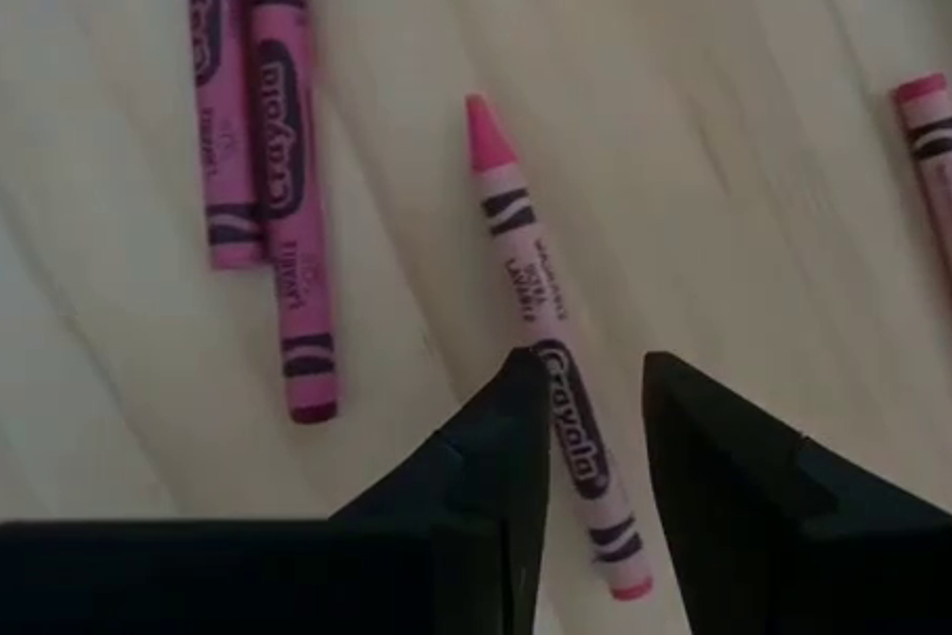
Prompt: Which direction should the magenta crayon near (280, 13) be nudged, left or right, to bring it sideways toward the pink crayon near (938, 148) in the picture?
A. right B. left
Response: A.

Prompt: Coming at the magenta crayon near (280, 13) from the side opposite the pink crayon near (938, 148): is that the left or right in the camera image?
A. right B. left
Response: B.

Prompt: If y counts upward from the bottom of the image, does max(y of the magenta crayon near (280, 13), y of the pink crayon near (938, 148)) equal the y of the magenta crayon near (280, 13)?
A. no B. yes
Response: B.

